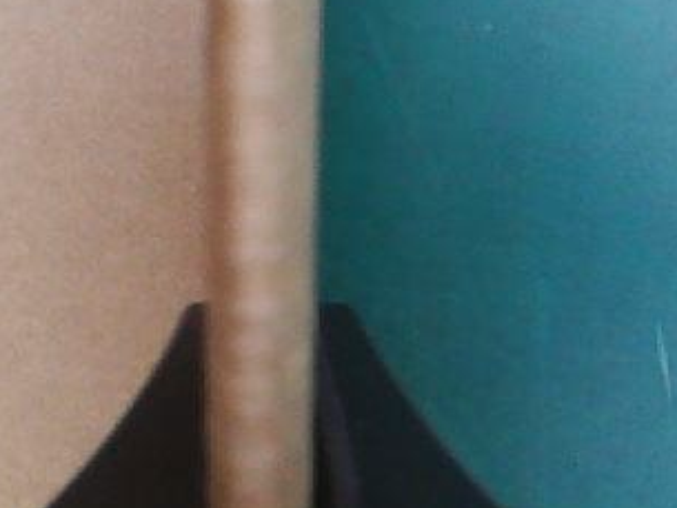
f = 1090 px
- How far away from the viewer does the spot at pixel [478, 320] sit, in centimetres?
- 18.7 cm or so.
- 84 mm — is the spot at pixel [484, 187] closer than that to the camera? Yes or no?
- no
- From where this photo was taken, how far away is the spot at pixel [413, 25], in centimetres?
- It's about 17.7 cm away.
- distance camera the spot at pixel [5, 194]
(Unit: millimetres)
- 173 mm or so.
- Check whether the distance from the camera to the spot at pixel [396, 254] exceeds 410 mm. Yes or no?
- no
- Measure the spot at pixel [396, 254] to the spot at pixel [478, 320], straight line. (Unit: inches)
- My estimate is 0.7 in.
